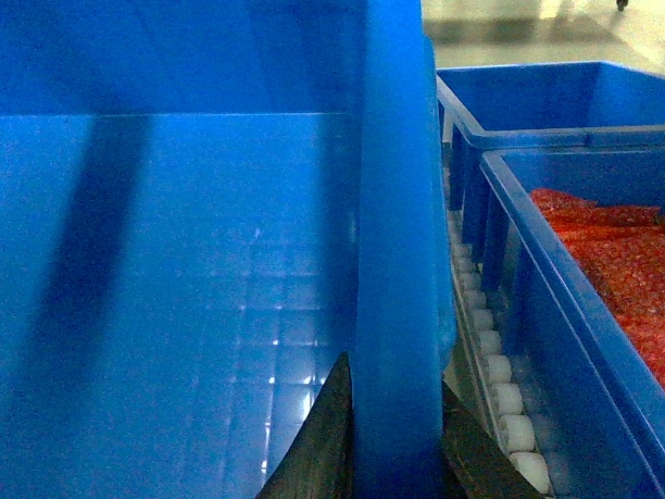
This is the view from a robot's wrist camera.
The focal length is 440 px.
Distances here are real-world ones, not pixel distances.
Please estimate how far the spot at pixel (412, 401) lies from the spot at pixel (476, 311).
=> Measured point to point, the spot at pixel (412, 401) and the spot at pixel (476, 311) are 42.4 cm apart.
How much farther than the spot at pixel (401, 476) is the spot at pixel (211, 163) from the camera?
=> The extra depth of the spot at pixel (211, 163) over the spot at pixel (401, 476) is 23.4 cm.
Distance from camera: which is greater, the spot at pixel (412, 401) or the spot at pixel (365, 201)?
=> Between the spot at pixel (412, 401) and the spot at pixel (365, 201), the greater distance from the camera belongs to the spot at pixel (365, 201).
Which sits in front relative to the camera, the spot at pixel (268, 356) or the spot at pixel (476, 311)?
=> Between the spot at pixel (268, 356) and the spot at pixel (476, 311), the one that comes first in depth is the spot at pixel (268, 356).
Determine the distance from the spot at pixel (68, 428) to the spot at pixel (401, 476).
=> Between the spot at pixel (68, 428) and the spot at pixel (401, 476), the distance is 22.7 cm.
